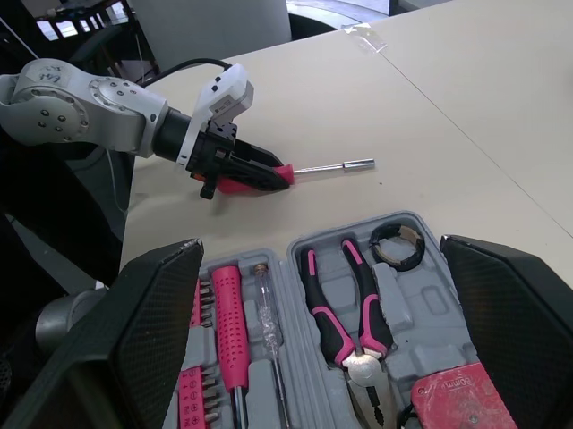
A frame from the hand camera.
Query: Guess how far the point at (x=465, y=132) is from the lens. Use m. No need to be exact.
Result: It's 0.41 m away.
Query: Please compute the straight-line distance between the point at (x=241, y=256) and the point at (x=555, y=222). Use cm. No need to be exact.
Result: The distance is about 28 cm.
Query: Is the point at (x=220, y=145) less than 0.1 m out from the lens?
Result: No
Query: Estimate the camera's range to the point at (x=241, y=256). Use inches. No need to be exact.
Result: Its depth is about 12 in.
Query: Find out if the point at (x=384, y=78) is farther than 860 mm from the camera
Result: No
